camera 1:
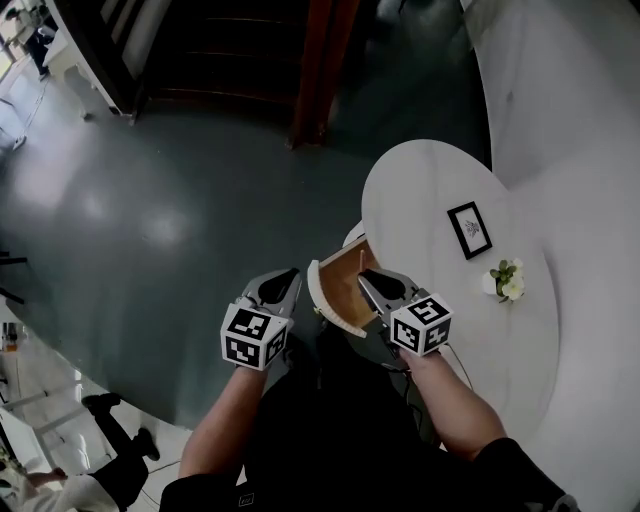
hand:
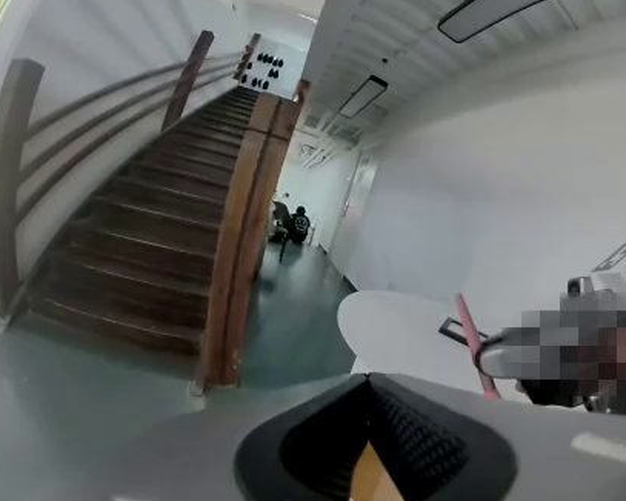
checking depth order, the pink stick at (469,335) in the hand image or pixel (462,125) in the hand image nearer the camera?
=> The pink stick at (469,335) in the hand image
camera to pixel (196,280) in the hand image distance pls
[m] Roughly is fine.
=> 1.5 metres
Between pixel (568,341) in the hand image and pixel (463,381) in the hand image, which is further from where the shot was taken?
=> Pixel (463,381) in the hand image
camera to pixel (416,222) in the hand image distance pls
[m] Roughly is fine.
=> 1.9 metres
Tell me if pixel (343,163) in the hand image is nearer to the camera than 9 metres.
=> Yes
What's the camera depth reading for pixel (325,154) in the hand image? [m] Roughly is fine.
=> 4.9 metres
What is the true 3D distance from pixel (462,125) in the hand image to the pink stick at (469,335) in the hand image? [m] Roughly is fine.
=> 2.1 metres
